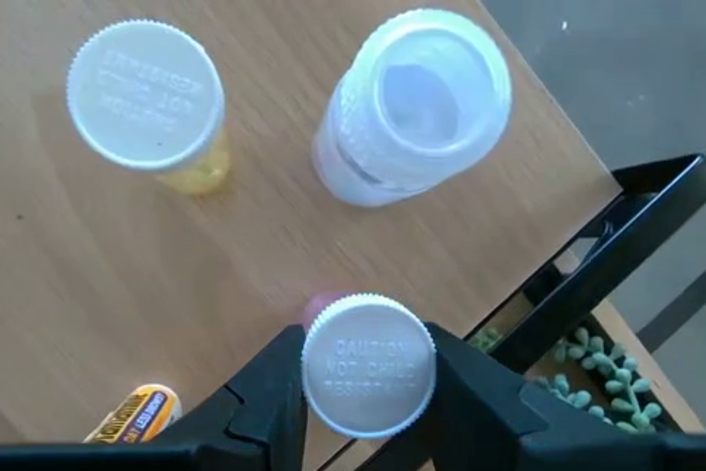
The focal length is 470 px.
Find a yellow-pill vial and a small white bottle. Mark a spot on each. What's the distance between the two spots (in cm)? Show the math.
Yellow-pill vial: at (146, 102), depth ≈ 8.0 cm
Small white bottle: at (416, 117), depth ≈ 8.8 cm
Difference across the image ≈ 4.8 cm
Depth difference = 8.8 − 8.0 = 0.8 cm
Total distance = √(difference across the image² + depth difference²) = √(4.8² + 0.8²) = 4.9 cm
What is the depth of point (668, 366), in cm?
124.7
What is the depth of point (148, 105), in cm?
8.0
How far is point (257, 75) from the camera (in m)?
0.144
